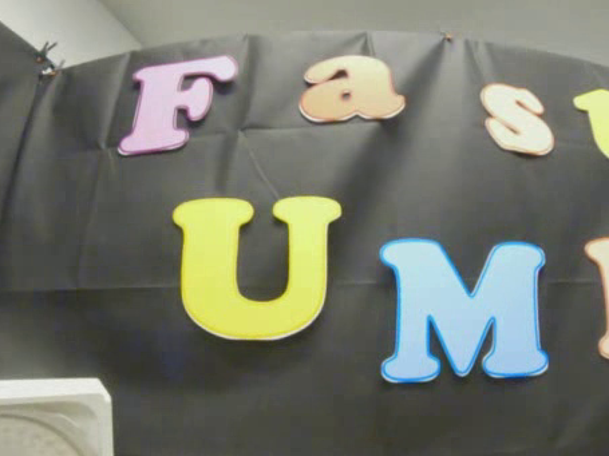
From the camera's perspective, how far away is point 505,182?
0.906 meters

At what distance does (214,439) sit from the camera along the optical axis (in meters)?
0.764

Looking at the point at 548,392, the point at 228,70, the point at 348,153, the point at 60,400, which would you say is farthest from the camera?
the point at 228,70

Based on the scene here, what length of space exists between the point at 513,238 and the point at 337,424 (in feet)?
1.927

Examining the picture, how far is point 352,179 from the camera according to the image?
0.945 metres

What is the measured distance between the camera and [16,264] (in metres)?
0.915

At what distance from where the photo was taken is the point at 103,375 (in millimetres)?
813

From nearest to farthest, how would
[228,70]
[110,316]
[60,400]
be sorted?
[60,400] < [110,316] < [228,70]

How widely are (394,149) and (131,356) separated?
2.572 feet

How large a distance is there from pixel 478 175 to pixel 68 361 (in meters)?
1.049

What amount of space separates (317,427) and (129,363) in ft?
1.431

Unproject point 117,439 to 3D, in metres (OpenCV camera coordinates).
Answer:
(-0.420, 0.506, 0.763)

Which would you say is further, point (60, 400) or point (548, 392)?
point (548, 392)

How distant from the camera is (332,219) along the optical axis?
90.6cm

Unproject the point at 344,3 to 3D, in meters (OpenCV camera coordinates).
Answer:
(0.252, -1.643, 2.354)

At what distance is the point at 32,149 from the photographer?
3.483 ft

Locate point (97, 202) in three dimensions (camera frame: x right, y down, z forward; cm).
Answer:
(-50.6, -9.4, 97.4)

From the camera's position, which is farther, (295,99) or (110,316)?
(295,99)

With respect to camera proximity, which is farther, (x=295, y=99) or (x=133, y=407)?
(x=295, y=99)

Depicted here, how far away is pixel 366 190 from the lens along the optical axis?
93.3 centimetres

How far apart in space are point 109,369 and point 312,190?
2.086 feet

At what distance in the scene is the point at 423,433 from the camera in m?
0.740

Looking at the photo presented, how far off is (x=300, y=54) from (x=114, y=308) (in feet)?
2.865
